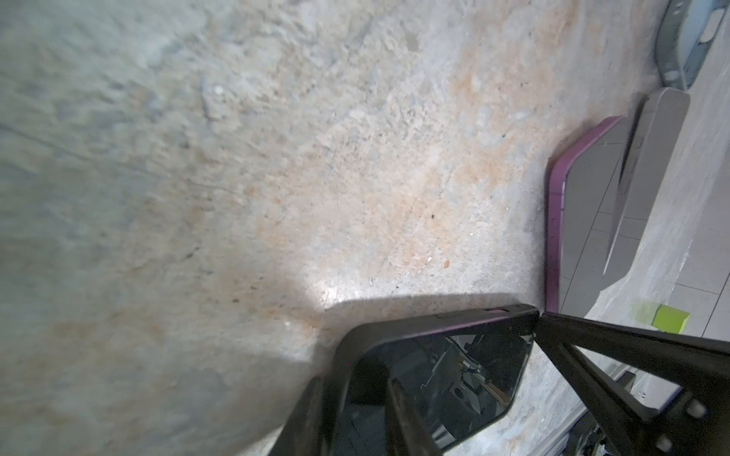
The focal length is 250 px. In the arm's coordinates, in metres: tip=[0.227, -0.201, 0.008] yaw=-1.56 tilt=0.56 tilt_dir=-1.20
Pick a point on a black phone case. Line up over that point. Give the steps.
Black phone case: at (434, 320)
Where the gripper would land: (350, 390)
Offset right in the image ≈ 0.044 m
Offset up in the image ≈ 0.013 m
Image right, in the arm's axes = (cos(yaw), sin(yaw)) = (cos(-1.56), sin(-1.56)) = (0.011, -1.000)
Image up, in the arm's axes = (-sin(yaw), cos(yaw)) = (1.000, 0.011)
Move = offset right × image right + offset up × image up = 0.044 × (0.011, -1.000) + 0.013 × (1.000, 0.011) = (0.013, -0.044) m
Target = tip + move = (0.227, -0.201) + (0.013, -0.044) = (0.240, -0.245) m
Length of the move = √(0.013² + (-0.044)²) = 0.046 m
Lined up already (within 0.02 m)? 0.046 ≥ 0.02, so no
